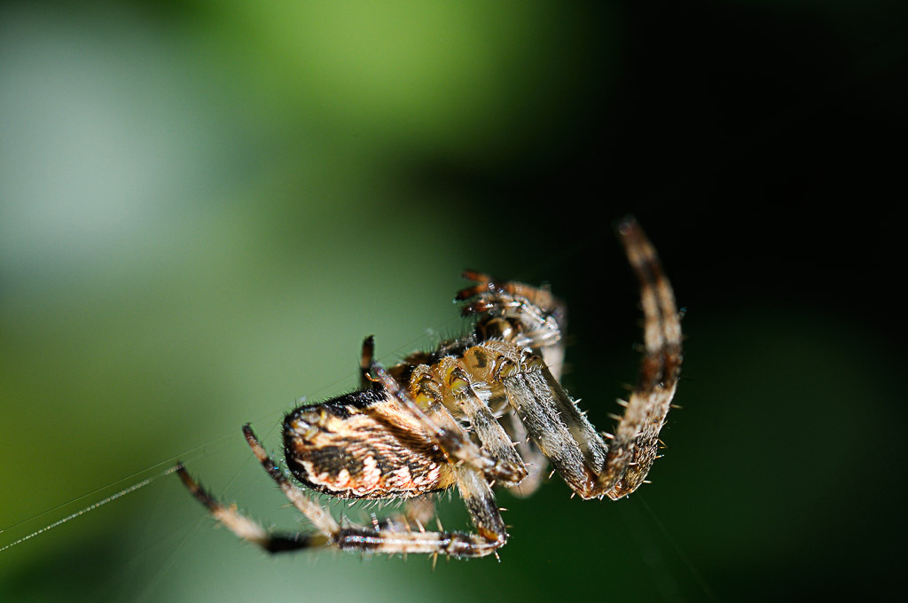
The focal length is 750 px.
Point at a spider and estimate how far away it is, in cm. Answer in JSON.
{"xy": [467, 425], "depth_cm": 3.6}
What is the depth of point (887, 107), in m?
0.045
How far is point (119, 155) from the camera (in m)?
0.042
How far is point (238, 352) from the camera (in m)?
0.044
